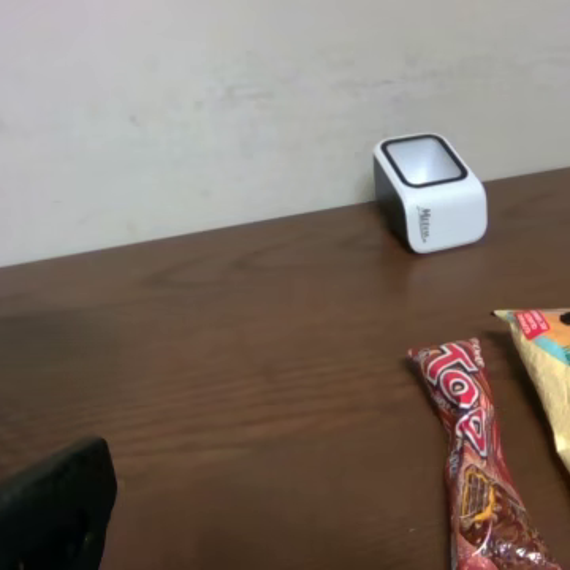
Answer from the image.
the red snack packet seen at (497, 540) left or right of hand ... Right.
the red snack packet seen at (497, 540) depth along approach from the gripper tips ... 3 inches.
